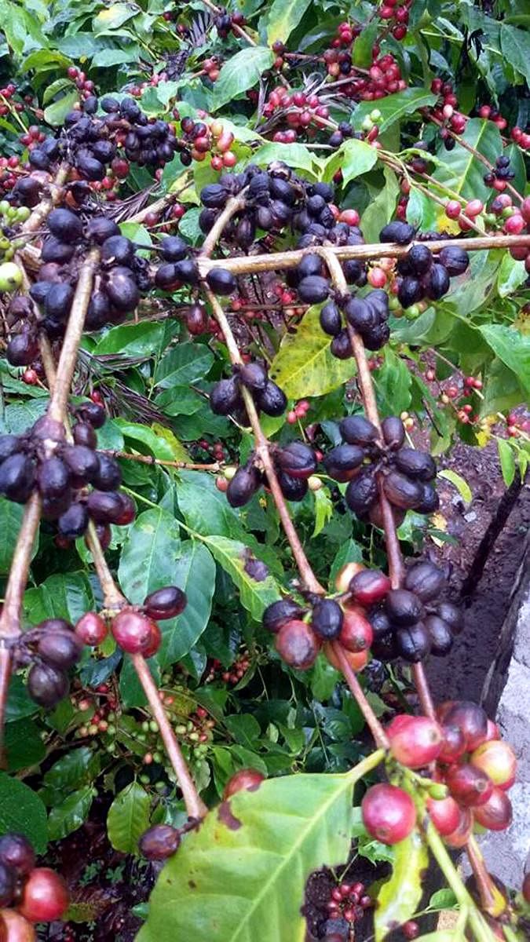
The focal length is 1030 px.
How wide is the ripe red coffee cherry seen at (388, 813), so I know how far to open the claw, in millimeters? 13 mm
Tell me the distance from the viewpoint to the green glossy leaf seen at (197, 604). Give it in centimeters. 47.3 cm
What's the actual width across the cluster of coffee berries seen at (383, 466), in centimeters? 3.8 cm
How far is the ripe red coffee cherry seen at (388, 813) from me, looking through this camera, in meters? 0.261 m
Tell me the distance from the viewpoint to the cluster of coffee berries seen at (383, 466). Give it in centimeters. 31.1 cm
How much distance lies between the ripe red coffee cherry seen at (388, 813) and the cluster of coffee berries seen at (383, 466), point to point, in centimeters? 10.1 cm
